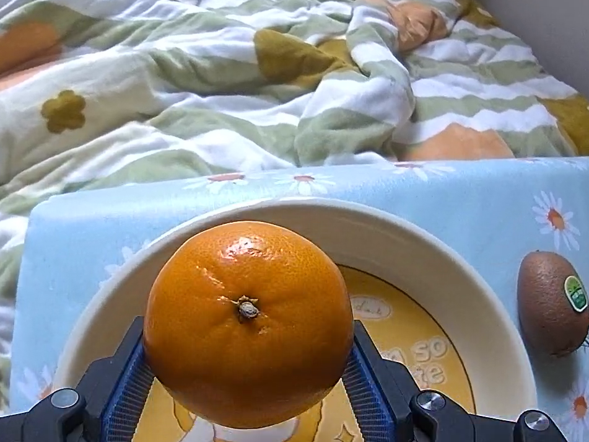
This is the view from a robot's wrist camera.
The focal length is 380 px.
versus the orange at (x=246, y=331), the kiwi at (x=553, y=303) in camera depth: farther
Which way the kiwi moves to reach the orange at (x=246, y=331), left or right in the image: left.
